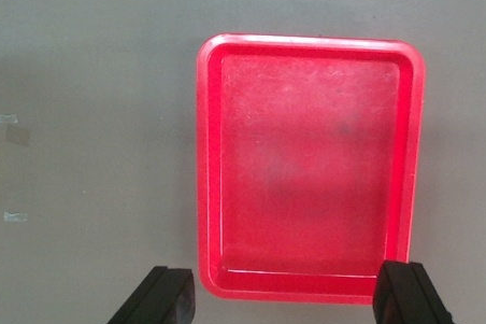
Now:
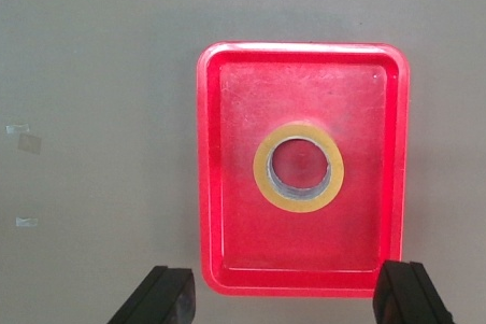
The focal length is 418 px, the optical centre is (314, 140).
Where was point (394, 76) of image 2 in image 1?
[407, 75]
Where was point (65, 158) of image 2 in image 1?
[55, 152]
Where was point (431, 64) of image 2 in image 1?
[448, 62]
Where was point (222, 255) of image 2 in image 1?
[220, 257]
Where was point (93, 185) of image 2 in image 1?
[85, 181]
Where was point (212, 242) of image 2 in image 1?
[210, 244]
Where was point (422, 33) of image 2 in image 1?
[439, 30]
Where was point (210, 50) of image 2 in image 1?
[211, 41]
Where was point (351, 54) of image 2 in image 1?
[362, 50]
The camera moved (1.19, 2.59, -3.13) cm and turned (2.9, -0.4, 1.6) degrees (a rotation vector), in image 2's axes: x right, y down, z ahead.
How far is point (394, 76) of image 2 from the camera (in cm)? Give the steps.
Same point in image 1: (407, 75)
Lens distortion: small
Corrected for the turn = (407, 75) rotated by (-2.9, 0.4, -1.6) degrees = (408, 94)
Parallax in y = 94 - 76 = 18 px
Pixels from centre = 94 - 140 = -46 px
Depth = (focal length * move down - pixels from centre * move ahead) / parallax = (418 * 2.59 - (-46) * (-3.13)) / 18 = (1082.62 - 143.98) / 18 = 938.64 / 18 = 52.1 cm
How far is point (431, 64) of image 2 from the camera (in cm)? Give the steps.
Same point in image 1: (448, 62)
Lens distortion: small
Corrected for the turn = (448, 62) rotated by (-2.9, 0.4, -1.6) degrees = (448, 80)
Parallax in x = 448 - 431 = 17 px
Pixels from centre = 448 - 314 = 134 px
Depth = (focal length * move right - pixels from centre * move ahead) / parallax = (418 * 1.19 - 134 * (-3.13)) / 17 = (497.42 - (-419.42)) / 17 = 916.84 / 17 = 53.9 cm
